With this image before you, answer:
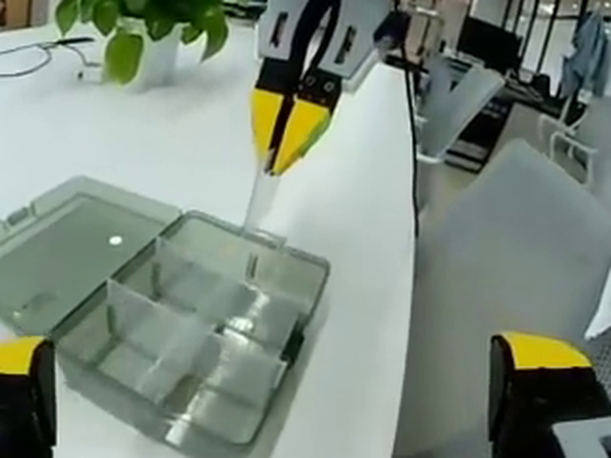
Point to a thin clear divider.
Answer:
(260,214)

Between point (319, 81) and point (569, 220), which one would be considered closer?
point (319, 81)

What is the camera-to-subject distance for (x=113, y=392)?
0.167 meters

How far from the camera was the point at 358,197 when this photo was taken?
1.631ft

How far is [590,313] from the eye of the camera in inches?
7.84

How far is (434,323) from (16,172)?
43.5 centimetres

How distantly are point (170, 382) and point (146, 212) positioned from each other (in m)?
0.147

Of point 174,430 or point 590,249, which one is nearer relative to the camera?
point 174,430

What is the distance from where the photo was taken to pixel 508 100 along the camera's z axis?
8.440 feet

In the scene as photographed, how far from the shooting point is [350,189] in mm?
511

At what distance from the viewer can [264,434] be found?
213 mm

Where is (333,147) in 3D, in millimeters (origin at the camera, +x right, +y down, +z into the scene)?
(45, -127, 626)

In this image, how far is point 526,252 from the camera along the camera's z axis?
0.937ft

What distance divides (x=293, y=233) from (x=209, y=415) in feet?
0.707

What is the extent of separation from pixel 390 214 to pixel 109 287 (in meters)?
0.349

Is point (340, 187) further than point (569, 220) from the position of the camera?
Yes

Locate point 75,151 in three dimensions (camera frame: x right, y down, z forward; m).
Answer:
(-0.270, -0.084, 0.411)

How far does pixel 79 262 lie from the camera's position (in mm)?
249
